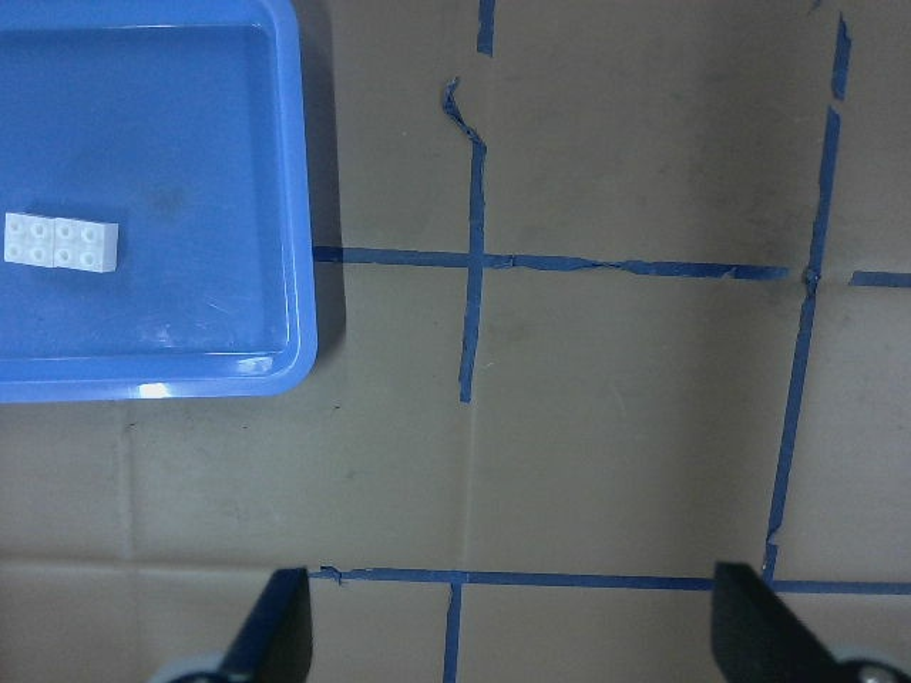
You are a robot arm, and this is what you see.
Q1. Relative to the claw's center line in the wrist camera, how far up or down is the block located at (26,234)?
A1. up by 10 cm

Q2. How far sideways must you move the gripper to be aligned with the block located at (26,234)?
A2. left by 29 cm

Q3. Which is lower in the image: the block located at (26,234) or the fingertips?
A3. the fingertips

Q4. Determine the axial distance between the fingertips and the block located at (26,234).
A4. about 28 cm

